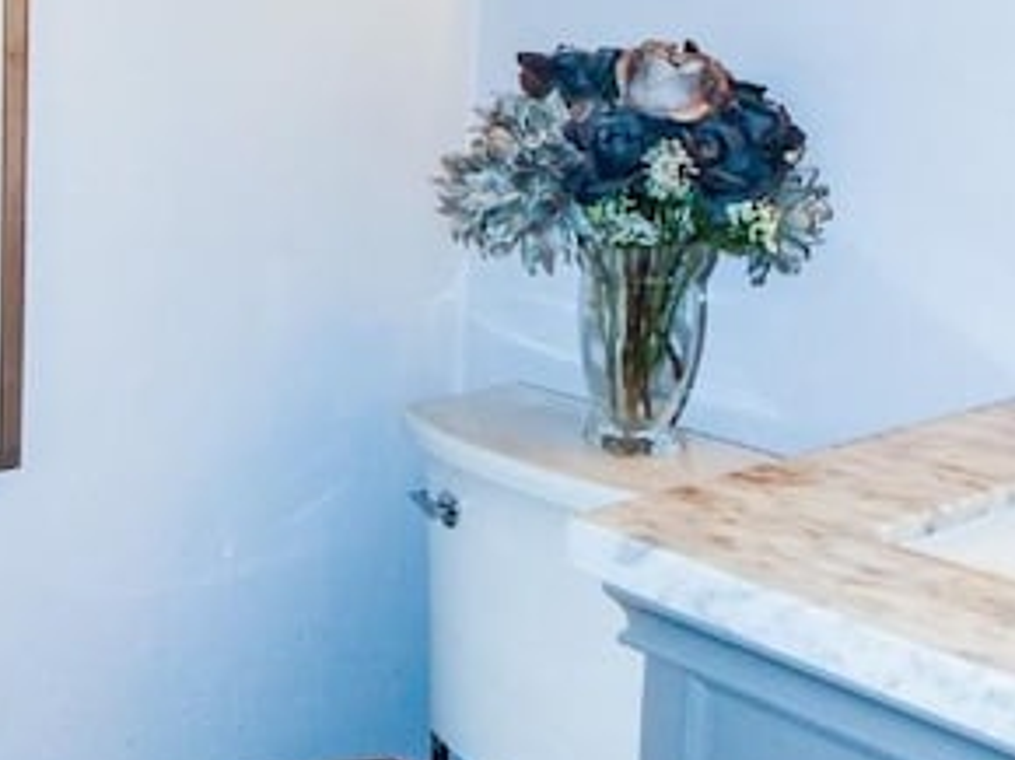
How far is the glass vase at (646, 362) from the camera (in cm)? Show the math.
Edge pixels: (644, 246), (644, 455)
Real span: about 18.6 cm
Span in pixels = 455 - 246 = 209 px
Focal length: about 1890 px
Distance from the camera = focal length * real span / span in pixels = 1890 * 18.6 / 209 = 168.2 cm
